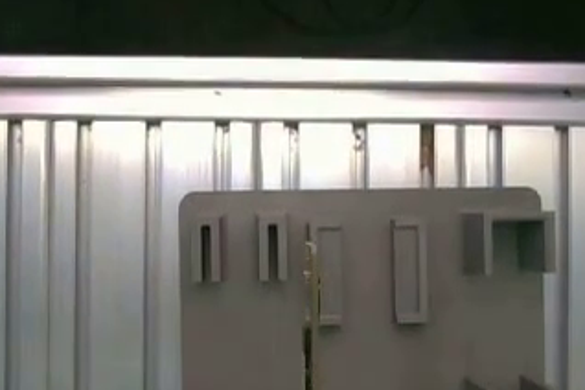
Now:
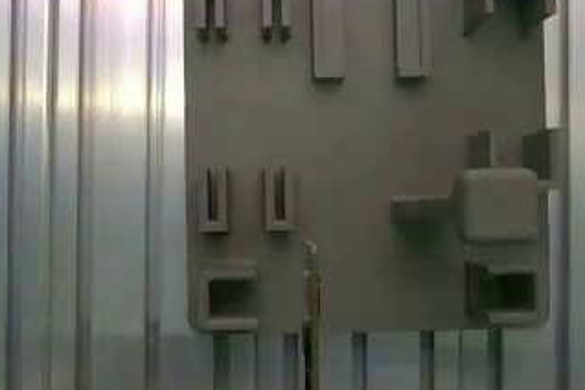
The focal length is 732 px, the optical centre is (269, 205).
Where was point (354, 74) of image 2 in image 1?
[352, 318]
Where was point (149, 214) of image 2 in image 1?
out of view
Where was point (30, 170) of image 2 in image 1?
out of view
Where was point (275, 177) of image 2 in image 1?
out of view
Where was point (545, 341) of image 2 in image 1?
out of view
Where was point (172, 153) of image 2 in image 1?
out of view
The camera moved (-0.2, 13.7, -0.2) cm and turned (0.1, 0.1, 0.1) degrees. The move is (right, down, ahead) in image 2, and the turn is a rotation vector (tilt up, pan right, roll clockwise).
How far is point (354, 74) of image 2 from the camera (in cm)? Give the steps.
Match in image 1: (352, 318)
Lens distortion: small
Without the rotation = (352, 318) rotated by (-0.1, -0.1, -0.1) degrees = (351, 319)
Disparity in y = 319 - 74 = 245 px
Pixels from centre = 319 - 205 = 114 px
Depth = (focal length * move down - pixels from centre * move ahead) / disparity = (732 * 13.7 - 114 * (-0.2)) / 245 = (10028.4 - (-22.8)) / 245 = 10051.2 / 245 = 41.0 cm
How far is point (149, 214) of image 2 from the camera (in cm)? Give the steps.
Match in image 1: out of view, so can't triangulate
Estimated depth ≈ 42.1 cm
